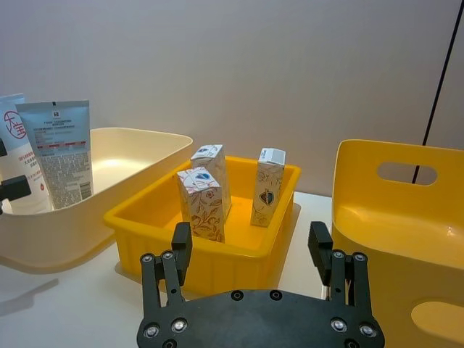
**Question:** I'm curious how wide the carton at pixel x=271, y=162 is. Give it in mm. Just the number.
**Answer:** 33

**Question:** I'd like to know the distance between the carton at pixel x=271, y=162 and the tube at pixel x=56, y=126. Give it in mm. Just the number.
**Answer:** 272

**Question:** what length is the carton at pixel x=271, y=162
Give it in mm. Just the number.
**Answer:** 111

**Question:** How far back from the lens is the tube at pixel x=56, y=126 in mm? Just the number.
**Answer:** 349

